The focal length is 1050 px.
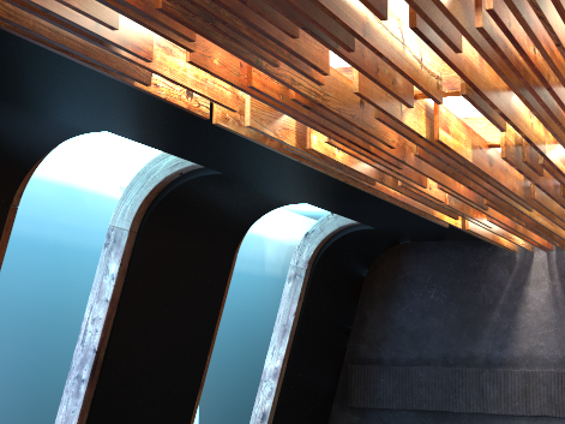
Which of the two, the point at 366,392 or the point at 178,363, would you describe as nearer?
the point at 178,363

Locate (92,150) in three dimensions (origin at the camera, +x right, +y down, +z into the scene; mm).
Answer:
(-1650, -531, 9070)

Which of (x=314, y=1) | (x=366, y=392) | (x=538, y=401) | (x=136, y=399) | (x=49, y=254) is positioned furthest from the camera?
(x=366, y=392)

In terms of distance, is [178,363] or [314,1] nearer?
[314,1]

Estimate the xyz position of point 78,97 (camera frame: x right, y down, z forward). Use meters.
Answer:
(-1.00, -0.56, 5.11)

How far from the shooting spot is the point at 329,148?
5913mm

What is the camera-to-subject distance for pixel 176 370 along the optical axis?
8376 mm

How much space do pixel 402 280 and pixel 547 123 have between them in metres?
6.76

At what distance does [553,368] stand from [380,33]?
7.79 metres

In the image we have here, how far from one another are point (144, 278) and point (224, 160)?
135 centimetres

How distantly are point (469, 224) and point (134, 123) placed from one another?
430 cm

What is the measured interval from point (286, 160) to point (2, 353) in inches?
110

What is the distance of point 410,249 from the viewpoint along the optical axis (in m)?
11.7

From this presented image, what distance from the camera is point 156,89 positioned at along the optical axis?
4.54 meters

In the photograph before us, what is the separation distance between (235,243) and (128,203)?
1.58 metres

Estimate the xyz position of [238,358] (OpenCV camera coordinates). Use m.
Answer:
(-0.49, 1.58, 11.59)

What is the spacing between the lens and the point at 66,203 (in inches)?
342

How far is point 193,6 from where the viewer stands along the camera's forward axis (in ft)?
11.2

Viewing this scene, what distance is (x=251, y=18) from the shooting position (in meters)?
3.47

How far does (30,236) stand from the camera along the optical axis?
8223 millimetres

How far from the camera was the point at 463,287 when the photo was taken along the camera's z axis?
11.4 meters

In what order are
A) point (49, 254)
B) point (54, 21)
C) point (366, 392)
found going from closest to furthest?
point (54, 21), point (49, 254), point (366, 392)

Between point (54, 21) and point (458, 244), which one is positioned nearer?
point (54, 21)
